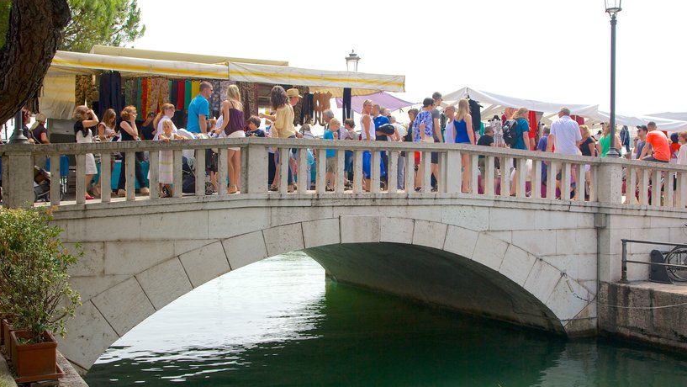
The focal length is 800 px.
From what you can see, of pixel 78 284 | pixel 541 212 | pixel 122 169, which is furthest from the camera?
pixel 541 212

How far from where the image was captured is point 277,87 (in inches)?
392

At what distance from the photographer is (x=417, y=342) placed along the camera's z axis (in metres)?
12.8

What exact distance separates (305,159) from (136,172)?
218 centimetres

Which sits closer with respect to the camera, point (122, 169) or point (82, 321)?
point (82, 321)

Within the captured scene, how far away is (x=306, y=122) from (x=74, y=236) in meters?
6.31

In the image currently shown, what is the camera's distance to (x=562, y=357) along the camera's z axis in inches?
449

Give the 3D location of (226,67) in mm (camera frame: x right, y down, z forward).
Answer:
(-1659, -1785, 11341)

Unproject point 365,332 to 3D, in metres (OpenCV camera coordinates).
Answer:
(0.37, 2.38, 13.62)

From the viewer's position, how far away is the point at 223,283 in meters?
19.8

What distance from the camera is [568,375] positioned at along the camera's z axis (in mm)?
10596

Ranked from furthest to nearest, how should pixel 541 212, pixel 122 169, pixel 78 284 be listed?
pixel 541 212 > pixel 122 169 > pixel 78 284

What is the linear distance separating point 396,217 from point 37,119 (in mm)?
4599

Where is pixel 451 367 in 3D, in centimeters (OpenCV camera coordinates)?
(153, 248, 1133)

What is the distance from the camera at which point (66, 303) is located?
315 inches

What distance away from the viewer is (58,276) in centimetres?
581

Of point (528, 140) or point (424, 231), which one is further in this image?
point (528, 140)

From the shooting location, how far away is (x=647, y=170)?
1223cm

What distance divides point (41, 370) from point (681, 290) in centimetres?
877

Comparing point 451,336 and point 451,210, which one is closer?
point 451,210

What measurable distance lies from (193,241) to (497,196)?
4.40 m

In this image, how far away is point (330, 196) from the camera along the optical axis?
9.56m

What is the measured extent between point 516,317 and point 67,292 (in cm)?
888
